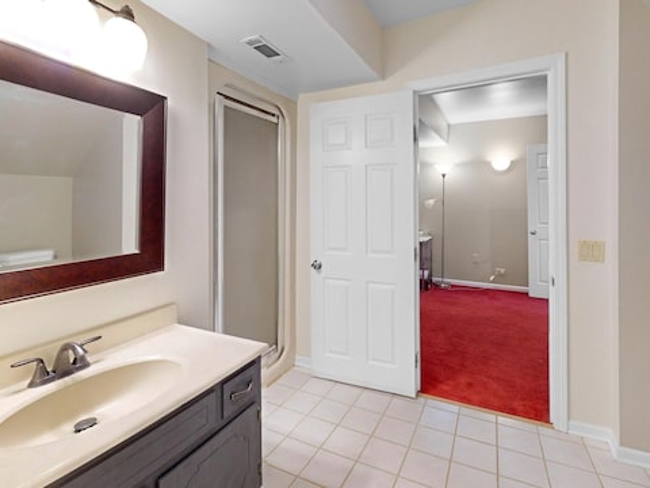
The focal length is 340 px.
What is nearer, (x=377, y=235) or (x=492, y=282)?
(x=377, y=235)

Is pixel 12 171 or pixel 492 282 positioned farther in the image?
pixel 492 282

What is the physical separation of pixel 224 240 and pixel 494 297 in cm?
417

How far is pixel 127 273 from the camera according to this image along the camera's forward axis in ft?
4.75

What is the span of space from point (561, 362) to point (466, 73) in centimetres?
182

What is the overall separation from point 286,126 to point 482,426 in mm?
2429

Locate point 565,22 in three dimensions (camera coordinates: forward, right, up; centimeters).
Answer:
(186, 135, 124)

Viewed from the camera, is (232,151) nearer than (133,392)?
No

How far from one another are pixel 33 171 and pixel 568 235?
7.95 feet

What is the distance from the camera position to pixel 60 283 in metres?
1.23

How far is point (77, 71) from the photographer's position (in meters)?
1.27

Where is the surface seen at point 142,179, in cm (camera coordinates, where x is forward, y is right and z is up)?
(151, -77, 27)

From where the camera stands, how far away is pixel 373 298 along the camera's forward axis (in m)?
2.42

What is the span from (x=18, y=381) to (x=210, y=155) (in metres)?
1.34

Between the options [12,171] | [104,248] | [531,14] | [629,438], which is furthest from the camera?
[531,14]

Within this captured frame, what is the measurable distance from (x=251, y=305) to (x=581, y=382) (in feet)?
6.86

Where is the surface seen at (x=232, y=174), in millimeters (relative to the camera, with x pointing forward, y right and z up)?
(2256, -591, 450)

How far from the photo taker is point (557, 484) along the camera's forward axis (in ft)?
5.04

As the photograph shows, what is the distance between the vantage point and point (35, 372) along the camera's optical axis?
112cm

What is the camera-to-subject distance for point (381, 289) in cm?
239

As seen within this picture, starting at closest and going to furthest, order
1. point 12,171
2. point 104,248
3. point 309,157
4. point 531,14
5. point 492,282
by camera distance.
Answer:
point 12,171 → point 104,248 → point 531,14 → point 309,157 → point 492,282

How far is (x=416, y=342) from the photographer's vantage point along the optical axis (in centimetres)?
232

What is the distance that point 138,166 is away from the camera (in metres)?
1.50
